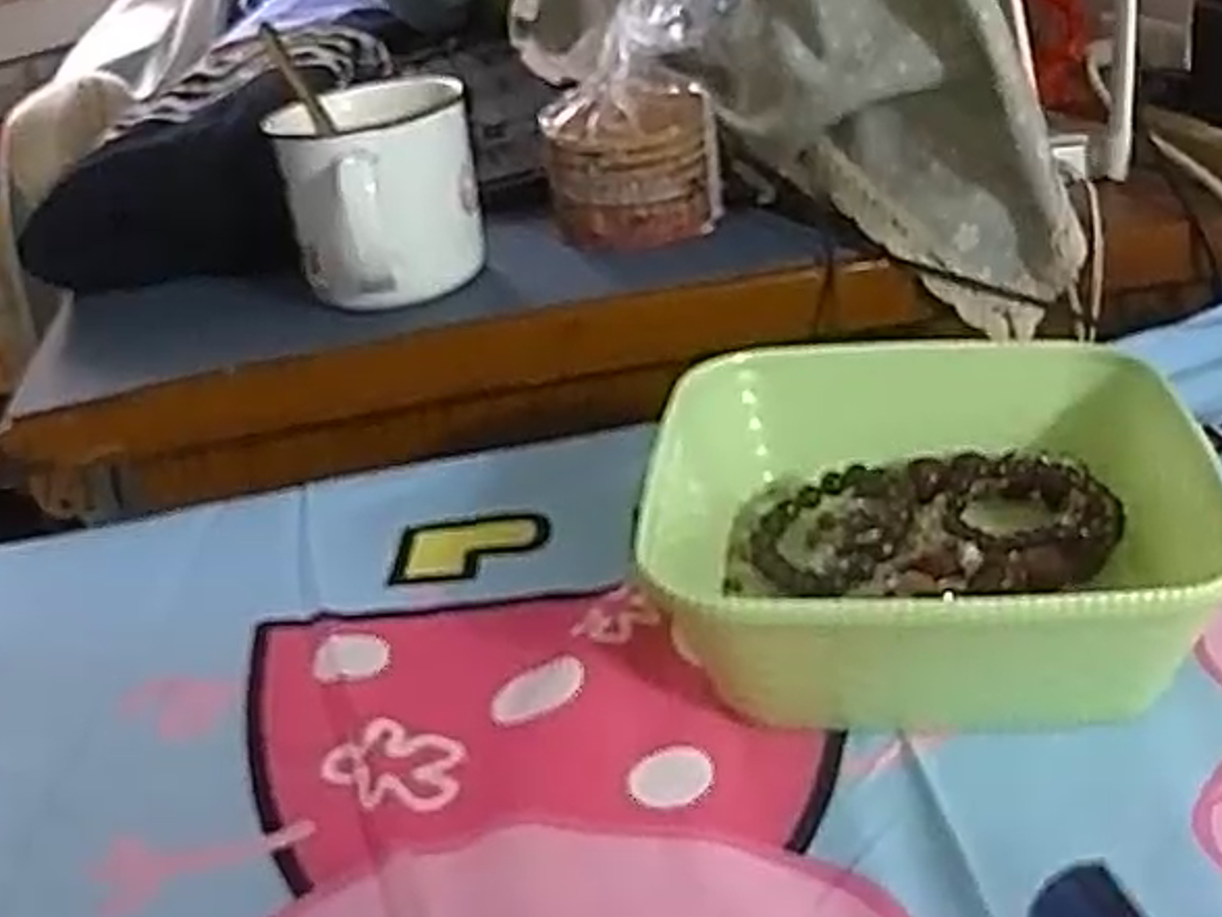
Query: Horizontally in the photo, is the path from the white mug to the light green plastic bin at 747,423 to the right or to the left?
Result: right
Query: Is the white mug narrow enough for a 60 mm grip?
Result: nope
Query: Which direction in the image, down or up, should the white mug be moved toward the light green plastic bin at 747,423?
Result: down
